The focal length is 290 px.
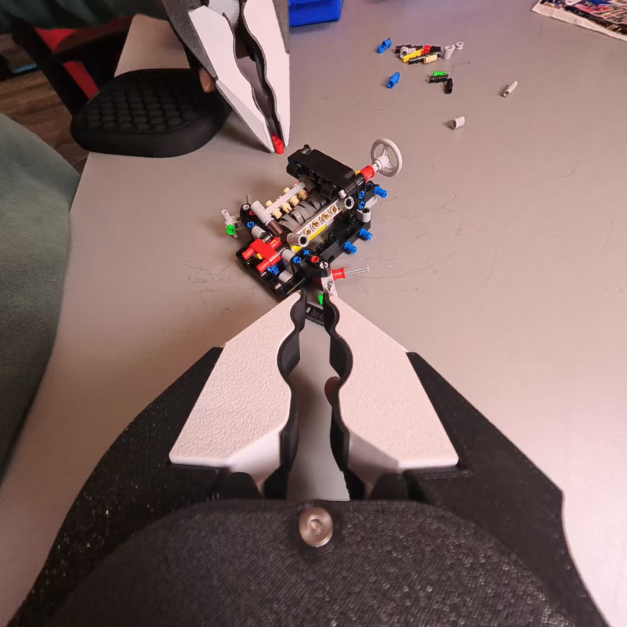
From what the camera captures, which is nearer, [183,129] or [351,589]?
[351,589]

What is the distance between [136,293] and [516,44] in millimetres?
421

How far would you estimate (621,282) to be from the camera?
171 millimetres

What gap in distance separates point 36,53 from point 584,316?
1.101 metres

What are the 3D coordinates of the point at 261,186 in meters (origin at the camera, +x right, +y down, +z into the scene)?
(-0.046, -0.110, 0.261)

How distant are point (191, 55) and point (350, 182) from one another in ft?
0.637

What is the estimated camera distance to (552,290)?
0.175 metres

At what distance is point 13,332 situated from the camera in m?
0.199

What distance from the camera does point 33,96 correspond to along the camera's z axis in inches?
85.96

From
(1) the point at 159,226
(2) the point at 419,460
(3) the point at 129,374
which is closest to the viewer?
(2) the point at 419,460

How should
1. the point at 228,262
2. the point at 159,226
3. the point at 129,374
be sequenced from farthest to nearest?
the point at 159,226 → the point at 228,262 → the point at 129,374

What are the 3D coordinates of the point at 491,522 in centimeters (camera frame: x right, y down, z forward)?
(3.2, 3.9, 5.2)

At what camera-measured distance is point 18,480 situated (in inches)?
6.98

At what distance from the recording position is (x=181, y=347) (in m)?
0.201

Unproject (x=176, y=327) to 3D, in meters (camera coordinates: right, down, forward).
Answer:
(-0.098, 0.011, 0.209)

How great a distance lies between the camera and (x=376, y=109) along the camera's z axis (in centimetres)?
28.2

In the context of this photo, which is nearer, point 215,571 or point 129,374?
point 215,571

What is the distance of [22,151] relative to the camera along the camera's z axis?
250 millimetres

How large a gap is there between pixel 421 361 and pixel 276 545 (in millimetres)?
63

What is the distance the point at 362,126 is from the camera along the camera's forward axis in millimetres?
274

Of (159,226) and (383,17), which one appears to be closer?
(159,226)

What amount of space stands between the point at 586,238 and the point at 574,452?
0.134 meters
